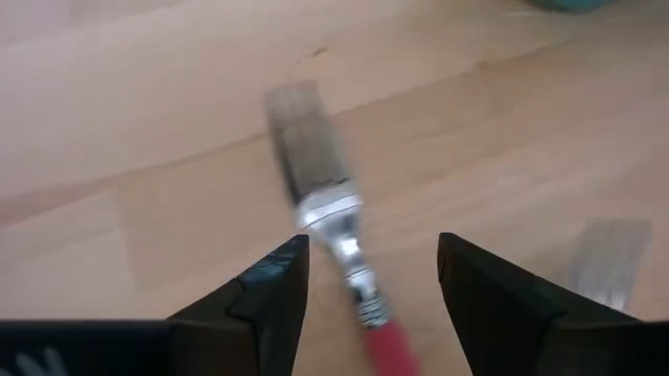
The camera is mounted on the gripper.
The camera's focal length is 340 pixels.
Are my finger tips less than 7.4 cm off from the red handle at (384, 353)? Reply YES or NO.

YES

